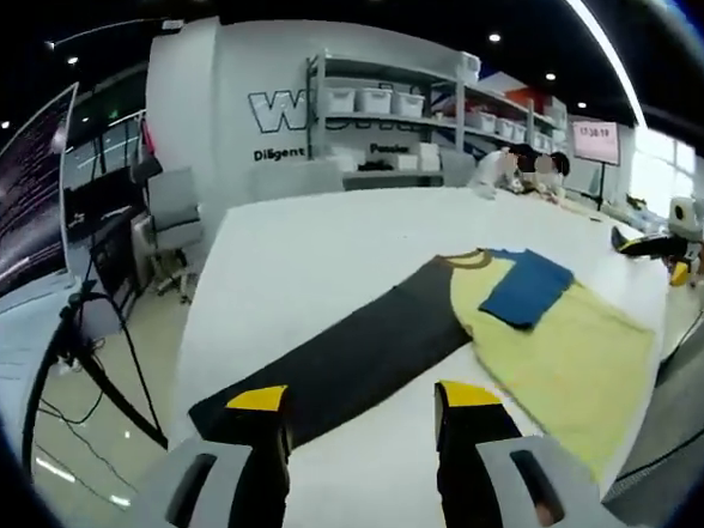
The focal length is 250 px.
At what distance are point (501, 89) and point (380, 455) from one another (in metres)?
4.795

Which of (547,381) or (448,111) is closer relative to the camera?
(547,381)

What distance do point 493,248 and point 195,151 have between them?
2369mm

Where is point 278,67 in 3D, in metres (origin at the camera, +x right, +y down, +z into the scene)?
(-0.782, -2.007, 1.945)

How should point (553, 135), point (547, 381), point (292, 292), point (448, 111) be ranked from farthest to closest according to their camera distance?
point (553, 135)
point (448, 111)
point (292, 292)
point (547, 381)

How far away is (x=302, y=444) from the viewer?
16.6 centimetres

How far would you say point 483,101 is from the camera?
2550 millimetres

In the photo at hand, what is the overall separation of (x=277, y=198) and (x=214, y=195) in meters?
1.461

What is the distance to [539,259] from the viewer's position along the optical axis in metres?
0.455

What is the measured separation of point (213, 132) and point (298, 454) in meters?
2.502

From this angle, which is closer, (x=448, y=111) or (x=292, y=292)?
(x=292, y=292)

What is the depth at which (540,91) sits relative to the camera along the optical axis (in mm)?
3027

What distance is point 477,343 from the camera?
0.848 feet

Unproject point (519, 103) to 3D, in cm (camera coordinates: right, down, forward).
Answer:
(287.9, -288.9, 308.6)

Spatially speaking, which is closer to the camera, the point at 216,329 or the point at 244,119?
the point at 216,329

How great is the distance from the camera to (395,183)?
2749 millimetres

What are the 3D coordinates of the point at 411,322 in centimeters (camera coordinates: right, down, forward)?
(7.3, 7.3, 30.4)

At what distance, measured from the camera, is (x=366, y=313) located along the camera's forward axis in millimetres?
324

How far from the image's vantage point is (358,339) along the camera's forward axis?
281 millimetres

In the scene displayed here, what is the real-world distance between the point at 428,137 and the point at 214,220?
2620 mm

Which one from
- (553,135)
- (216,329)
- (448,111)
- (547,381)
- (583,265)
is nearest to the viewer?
(547,381)

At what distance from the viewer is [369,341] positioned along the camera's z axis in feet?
0.907

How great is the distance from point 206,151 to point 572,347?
8.298 ft
